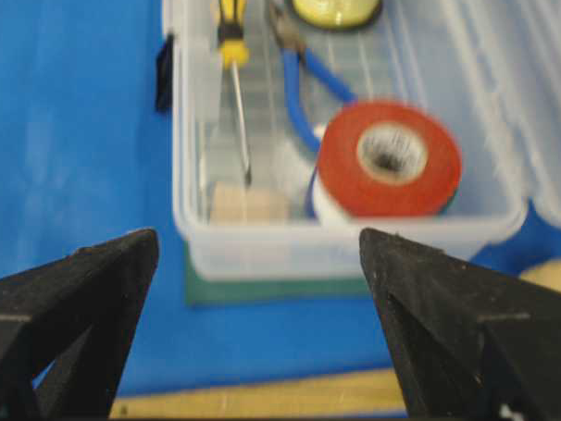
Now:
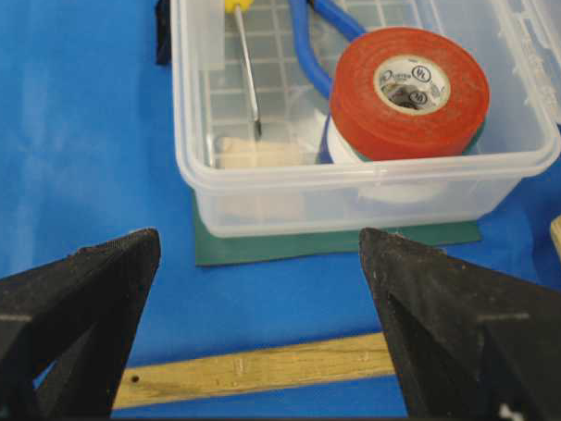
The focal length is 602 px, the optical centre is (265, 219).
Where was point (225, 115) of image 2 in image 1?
[218, 165]
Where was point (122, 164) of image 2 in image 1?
[120, 205]
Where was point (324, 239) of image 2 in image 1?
[306, 285]
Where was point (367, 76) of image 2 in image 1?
[352, 142]
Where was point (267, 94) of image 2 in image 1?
[257, 145]
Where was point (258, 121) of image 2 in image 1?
[249, 172]
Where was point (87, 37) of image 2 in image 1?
[92, 82]
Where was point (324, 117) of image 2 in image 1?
[310, 170]
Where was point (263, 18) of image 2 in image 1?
[257, 72]
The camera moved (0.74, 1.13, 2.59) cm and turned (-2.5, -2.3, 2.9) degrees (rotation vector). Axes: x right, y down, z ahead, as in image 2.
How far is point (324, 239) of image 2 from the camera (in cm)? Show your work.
In image 1: (306, 285)
Lens distortion: small
Without the rotation = (306, 285) rotated by (2.5, 2.3, -2.9) degrees = (333, 256)
Shift in y = 256 - 239 = 17 px
Pixels from centre = 256 - 219 = 37 px
Depth = (focal length * move down - pixels from centre * move ahead) / shift = (602 * 1.13 - 37 * 2.59) / 17 = (680.26 - 95.83) / 17 = 584.43 / 17 = 34.4 cm
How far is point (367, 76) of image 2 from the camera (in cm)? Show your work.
In image 1: (352, 142)
Lens distortion: small
Without the rotation = (352, 142) rotated by (2.5, 2.3, -2.9) degrees = (373, 110)
Shift in y = 110 - 76 = 34 px
Pixels from centre = 110 - 219 = -109 px
Depth = (focal length * move down - pixels from centre * move ahead) / shift = (602 * 1.13 - (-109) * 2.59) / 34 = (680.26 - (-282.31)) / 34 = 962.57 / 34 = 28.3 cm
